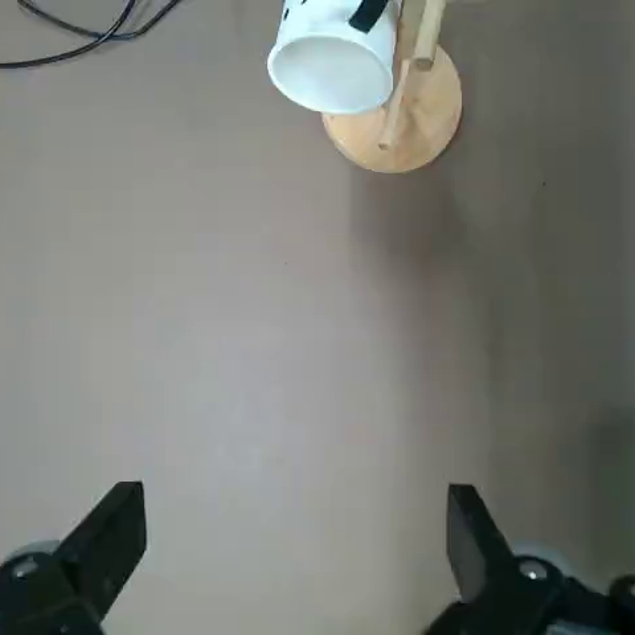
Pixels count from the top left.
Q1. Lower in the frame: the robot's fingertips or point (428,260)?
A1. the robot's fingertips

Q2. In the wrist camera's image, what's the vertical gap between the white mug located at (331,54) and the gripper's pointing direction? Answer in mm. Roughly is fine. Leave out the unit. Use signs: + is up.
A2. +212

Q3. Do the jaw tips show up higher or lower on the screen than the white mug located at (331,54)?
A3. lower

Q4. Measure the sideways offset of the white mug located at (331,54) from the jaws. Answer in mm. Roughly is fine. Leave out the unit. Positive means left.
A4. -8

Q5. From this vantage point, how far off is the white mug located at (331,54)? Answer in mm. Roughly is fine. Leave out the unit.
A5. 356

